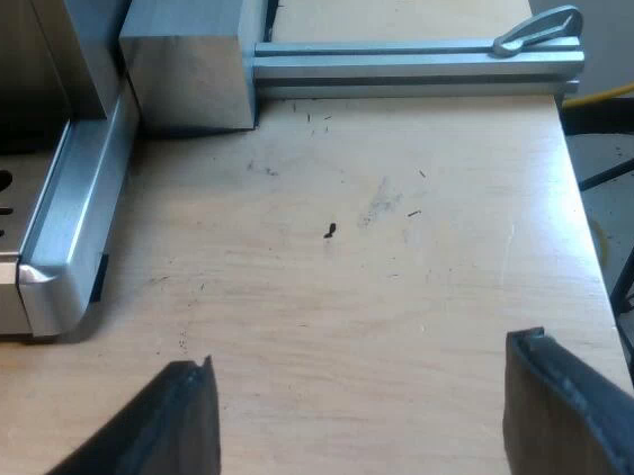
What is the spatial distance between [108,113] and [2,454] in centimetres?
20.6

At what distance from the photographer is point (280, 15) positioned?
1.931 feet

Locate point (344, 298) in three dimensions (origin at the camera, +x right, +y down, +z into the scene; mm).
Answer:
(16, 36, 401)

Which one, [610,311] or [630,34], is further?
[630,34]

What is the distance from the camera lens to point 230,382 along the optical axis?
14.58 inches

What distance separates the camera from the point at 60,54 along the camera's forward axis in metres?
0.401

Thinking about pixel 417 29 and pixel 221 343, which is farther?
pixel 417 29

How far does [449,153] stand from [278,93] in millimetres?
136

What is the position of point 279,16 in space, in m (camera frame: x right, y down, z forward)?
(-0.031, -0.187, 0.587)

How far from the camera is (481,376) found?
0.364 m

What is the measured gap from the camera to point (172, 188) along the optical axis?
465mm

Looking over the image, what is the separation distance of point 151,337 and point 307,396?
97 millimetres

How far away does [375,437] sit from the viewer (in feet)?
1.133

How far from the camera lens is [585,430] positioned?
3.40 inches

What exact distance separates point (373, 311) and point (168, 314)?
118 mm

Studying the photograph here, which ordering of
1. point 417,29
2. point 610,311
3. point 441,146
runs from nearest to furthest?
1. point 610,311
2. point 441,146
3. point 417,29

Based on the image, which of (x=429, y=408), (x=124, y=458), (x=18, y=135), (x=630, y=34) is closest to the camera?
(x=124, y=458)

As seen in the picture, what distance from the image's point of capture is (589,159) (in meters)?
1.493

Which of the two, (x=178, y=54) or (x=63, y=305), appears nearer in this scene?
(x=63, y=305)

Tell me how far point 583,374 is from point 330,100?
43.4 cm

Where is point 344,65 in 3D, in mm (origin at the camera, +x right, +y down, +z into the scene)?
(19, -123, 492)

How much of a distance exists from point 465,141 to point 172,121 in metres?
0.205

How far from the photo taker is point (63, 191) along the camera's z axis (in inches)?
15.43
